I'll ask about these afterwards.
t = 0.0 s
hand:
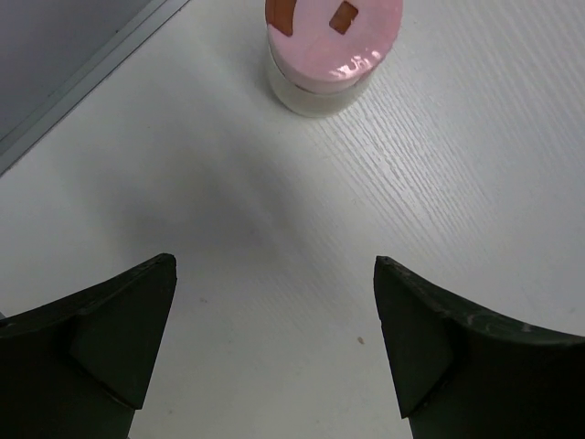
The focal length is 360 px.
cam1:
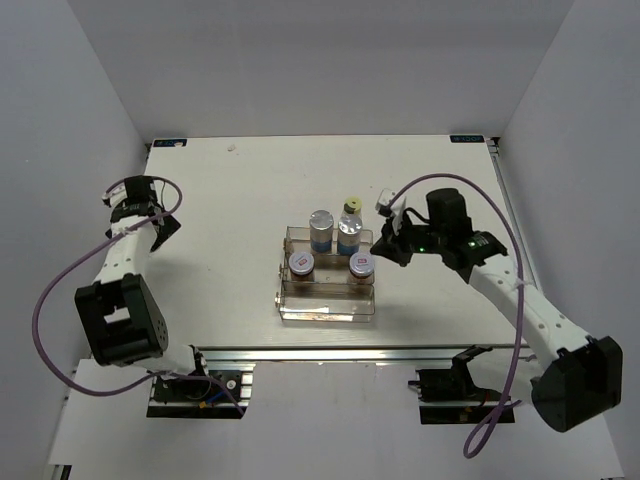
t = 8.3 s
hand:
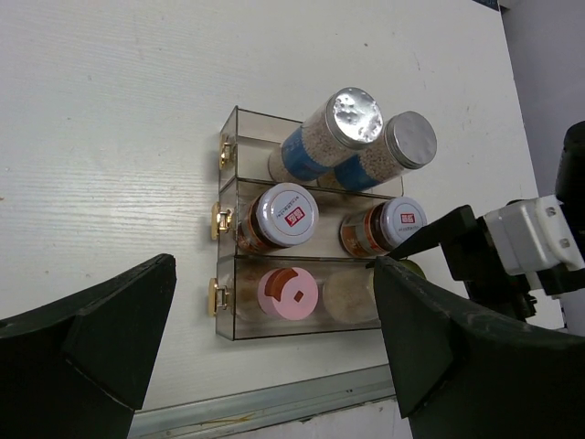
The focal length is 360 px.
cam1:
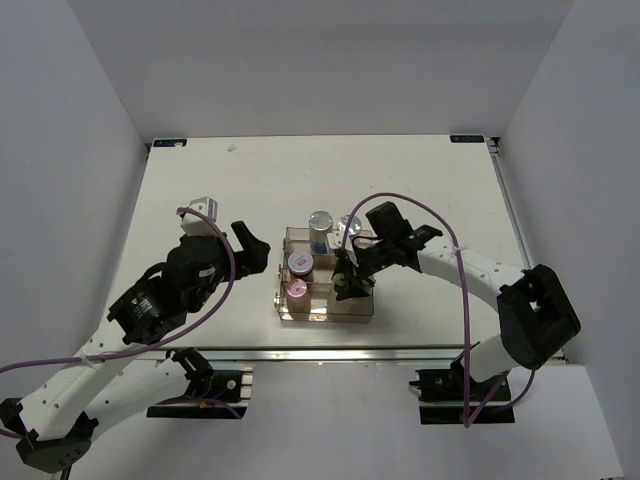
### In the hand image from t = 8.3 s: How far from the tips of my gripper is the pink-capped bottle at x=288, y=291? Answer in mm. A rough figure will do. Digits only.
172

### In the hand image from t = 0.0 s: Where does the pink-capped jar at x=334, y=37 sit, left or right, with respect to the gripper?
right

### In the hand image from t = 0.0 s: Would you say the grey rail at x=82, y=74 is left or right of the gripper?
left

